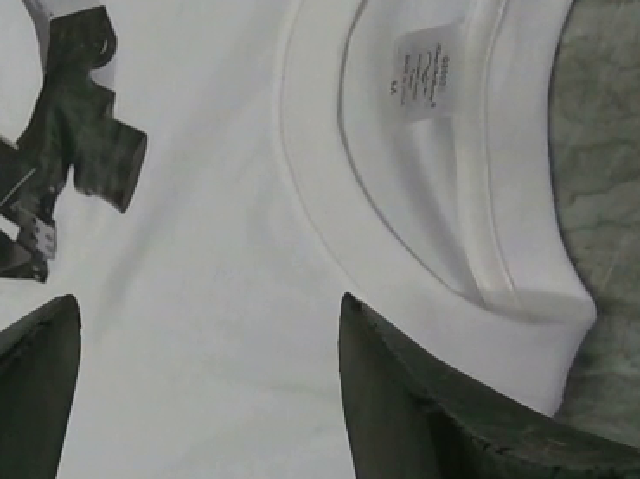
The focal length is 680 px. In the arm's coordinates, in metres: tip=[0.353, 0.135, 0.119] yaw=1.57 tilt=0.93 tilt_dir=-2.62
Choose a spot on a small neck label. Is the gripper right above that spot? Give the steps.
Small neck label: pixel (428, 68)
Spot straight below the gripper: (388, 257)
Error right in the image ≈ 0.012 m
Error up in the image ≈ 0.064 m
Image right, in the arm's axes = (cos(yaw), sin(yaw)) = (cos(1.57), sin(1.57)) = (0.001, 1.000)
Image up, in the arm's axes = (-sin(yaw), cos(yaw)) = (-1.000, 0.001)
Move = error right × image right + error up × image up = 0.012 × (0.001, 1.000) + 0.064 × (-1.000, 0.001) = (-0.064, 0.012) m
Goal = tip + move = (0.353, 0.135) + (-0.064, 0.012) = (0.289, 0.147) m
Distance to move = √((-0.064)² + 0.012²) = 0.065 m
Lined up (within 0.02 m)? 0.065 ≥ 0.02, so no
